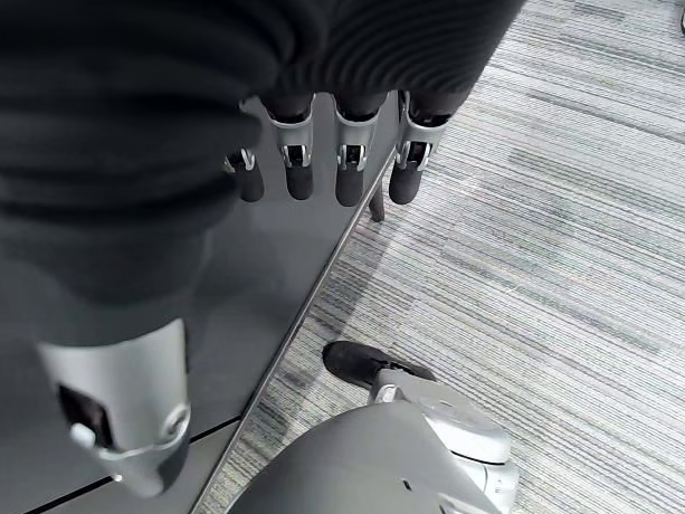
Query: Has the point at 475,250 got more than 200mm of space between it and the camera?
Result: Yes
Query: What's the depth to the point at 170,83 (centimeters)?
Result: 4.8
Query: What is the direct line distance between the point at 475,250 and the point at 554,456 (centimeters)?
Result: 31.4
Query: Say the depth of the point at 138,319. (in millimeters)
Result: 60
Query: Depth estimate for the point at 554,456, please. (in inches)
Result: 19.3
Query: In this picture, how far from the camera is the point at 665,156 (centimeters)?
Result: 57.0
